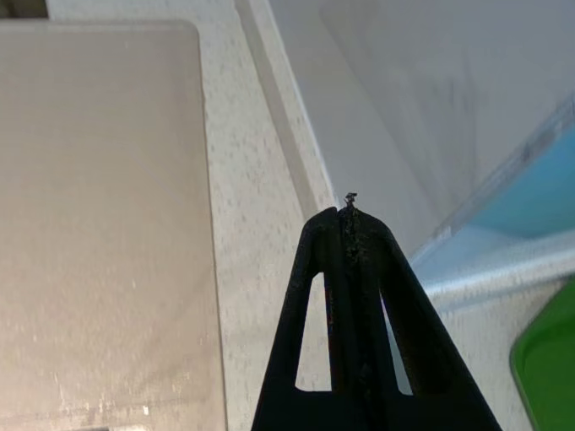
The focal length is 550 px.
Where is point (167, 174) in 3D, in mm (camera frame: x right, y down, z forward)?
(-93, -32, 427)

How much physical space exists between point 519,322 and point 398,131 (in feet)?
0.75

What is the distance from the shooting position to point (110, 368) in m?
0.36

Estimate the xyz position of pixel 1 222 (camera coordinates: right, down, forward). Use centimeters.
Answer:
(-20.8, 0.5, 39.7)

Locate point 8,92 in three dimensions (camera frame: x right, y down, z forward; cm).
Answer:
(-22.1, -9.7, 43.9)

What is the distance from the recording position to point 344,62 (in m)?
0.32

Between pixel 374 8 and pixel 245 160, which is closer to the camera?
pixel 374 8

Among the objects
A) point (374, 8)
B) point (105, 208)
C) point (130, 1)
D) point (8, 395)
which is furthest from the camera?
point (130, 1)

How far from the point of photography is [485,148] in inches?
8.19

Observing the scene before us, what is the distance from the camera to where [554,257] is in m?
0.39

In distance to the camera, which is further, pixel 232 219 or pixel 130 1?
pixel 130 1

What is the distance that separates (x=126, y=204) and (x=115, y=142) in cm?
5.4

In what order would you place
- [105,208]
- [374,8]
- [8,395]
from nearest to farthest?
[374,8], [8,395], [105,208]

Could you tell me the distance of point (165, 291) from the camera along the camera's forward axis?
0.39 meters

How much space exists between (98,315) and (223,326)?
0.09 m

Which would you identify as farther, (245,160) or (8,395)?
(245,160)

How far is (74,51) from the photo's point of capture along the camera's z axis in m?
0.46

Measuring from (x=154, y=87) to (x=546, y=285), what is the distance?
35.3 cm

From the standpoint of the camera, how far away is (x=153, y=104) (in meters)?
0.45

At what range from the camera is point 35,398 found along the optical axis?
0.35 meters

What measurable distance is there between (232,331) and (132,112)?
0.20 metres

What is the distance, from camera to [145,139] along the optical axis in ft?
1.43

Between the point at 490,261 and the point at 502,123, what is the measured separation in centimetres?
20.2
